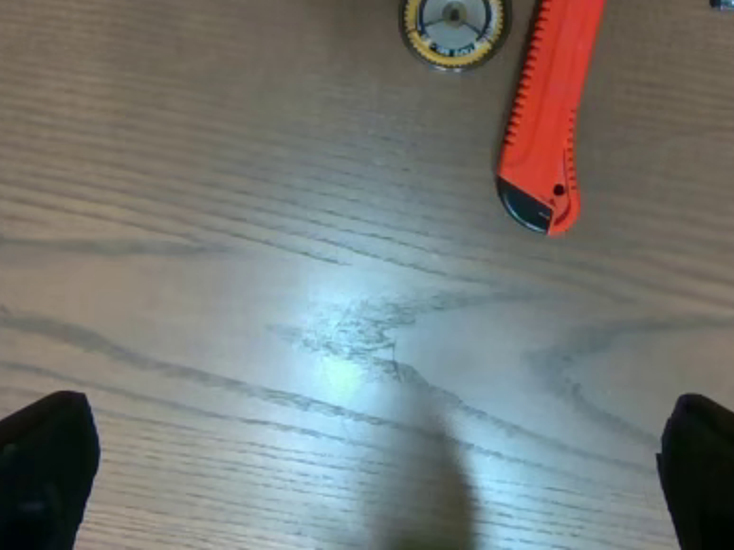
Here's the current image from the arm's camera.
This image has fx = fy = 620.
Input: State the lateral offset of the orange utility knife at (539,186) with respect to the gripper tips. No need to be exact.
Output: Maybe 7 cm right.
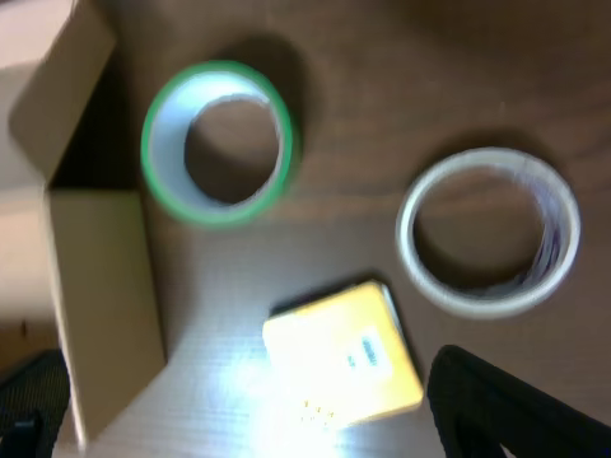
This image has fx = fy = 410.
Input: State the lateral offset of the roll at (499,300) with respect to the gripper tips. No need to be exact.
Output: Maybe 14 cm right.
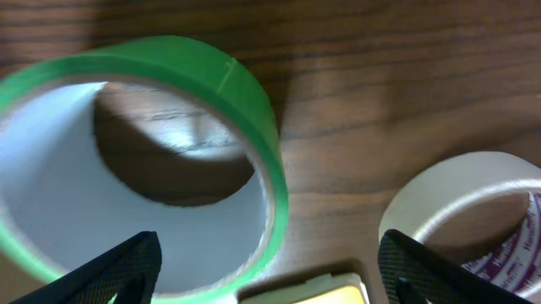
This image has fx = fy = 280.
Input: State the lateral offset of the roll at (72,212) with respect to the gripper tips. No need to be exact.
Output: Maybe 7 cm left.
